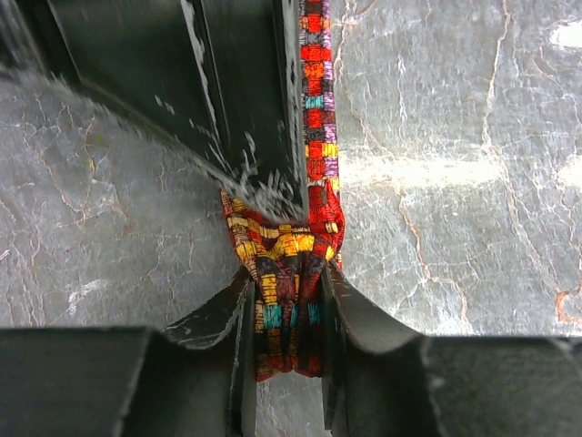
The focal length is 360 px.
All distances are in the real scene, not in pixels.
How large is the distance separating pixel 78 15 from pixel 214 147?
4.4 centimetres

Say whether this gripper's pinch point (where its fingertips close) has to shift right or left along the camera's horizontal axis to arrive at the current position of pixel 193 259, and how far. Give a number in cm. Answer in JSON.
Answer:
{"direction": "left", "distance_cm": 4.4}

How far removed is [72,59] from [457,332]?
170 mm

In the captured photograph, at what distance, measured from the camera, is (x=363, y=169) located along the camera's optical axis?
16.0cm

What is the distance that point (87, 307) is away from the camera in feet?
0.513

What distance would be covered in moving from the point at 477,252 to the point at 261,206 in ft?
0.336

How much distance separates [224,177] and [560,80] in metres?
0.160

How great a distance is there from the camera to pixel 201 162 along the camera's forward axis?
10.8cm

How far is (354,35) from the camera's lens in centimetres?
16.3

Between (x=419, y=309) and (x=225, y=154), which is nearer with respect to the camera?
(x=225, y=154)

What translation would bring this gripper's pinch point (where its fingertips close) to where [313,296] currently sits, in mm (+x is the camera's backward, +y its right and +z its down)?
(28, 7, 7)

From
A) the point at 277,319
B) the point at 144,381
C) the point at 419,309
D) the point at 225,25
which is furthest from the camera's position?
the point at 419,309

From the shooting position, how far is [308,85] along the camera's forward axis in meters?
0.137

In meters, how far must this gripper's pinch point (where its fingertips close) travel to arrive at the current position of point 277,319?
0.035

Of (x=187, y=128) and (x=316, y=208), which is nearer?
(x=187, y=128)

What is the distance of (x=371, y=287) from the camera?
157mm

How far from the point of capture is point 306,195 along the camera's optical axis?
11.8cm

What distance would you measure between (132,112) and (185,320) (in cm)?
5.7

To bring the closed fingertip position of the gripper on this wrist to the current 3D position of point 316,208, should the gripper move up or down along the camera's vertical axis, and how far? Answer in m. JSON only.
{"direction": "up", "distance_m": 0.023}

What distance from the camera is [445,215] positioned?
159 millimetres

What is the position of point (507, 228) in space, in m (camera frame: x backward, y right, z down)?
(-0.159, 0.095, 0.004)

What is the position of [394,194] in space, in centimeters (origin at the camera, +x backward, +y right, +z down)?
(-15.9, 4.4, -1.1)

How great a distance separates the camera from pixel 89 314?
156mm

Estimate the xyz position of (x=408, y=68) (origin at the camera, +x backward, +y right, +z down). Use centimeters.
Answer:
(-16.2, 5.1, -6.9)

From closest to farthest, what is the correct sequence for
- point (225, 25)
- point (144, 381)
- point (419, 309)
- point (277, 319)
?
1. point (144, 381)
2. point (225, 25)
3. point (277, 319)
4. point (419, 309)

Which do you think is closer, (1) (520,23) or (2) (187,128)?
(2) (187,128)

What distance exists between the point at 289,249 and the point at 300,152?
0.114 feet
